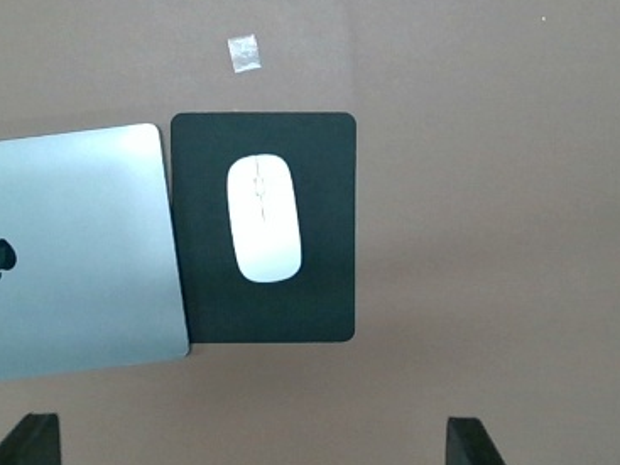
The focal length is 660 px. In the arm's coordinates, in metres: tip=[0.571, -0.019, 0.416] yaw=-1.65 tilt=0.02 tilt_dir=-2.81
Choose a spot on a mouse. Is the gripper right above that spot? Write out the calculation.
Mouse: pixel (266, 218)
Where the gripper would land: (280, 207)
Offset right in the image ~ -0.012 m
Offset up in the image ~ -0.009 m
Image right, in the arm's axes = (cos(yaw), sin(yaw)) = (cos(-1.65), sin(-1.65)) = (-0.079, -0.997)
Image up, in the arm's axes = (-sin(yaw), cos(yaw)) = (0.997, -0.079)
Move = offset right * image right + offset up * image up = -0.012 * (-0.079, -0.997) + (-0.009) * (0.997, -0.079) = (-0.008, 0.013) m
Goal = tip + move = (0.571, -0.019) + (-0.008, 0.013) = (0.563, -0.006) m
Distance to move = sqrt((-0.008)**2 + 0.013**2) = 0.015 m
Lined up (within 0.02 m)? 0.015 < 0.02, so yes
